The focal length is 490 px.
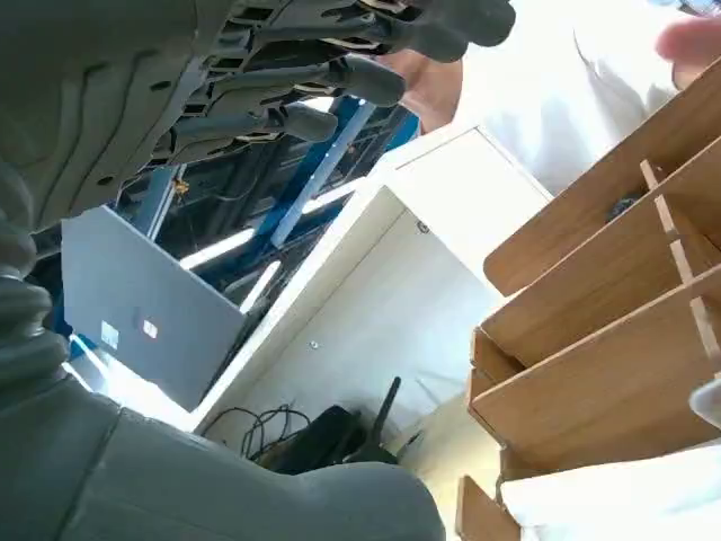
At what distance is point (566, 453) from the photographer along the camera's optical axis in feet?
0.600

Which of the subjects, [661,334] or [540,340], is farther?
[540,340]

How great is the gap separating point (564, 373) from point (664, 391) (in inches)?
1.24

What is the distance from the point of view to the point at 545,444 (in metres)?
0.185

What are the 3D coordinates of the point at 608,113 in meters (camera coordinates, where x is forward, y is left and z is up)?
(0.674, -0.358, 0.227)

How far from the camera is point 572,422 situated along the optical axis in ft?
0.572

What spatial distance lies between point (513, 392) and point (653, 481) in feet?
0.185

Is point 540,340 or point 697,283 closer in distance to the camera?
point 697,283

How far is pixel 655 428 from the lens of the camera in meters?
0.159

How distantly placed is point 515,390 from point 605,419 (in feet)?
0.108

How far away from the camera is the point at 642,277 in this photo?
0.179 meters

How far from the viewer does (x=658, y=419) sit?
157mm

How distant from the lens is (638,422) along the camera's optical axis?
16.1cm

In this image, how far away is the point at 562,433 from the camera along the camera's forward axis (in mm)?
179

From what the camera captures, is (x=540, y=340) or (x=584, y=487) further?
(x=540, y=340)

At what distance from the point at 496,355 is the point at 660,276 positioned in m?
0.078

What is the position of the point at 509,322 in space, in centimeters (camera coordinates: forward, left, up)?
(21.5, -6.8, -2.4)

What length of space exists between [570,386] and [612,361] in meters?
0.019

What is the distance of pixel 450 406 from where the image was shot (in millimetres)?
649

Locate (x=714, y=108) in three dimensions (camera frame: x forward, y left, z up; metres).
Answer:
(0.173, -0.134, 0.061)

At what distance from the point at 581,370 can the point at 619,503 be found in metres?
0.043
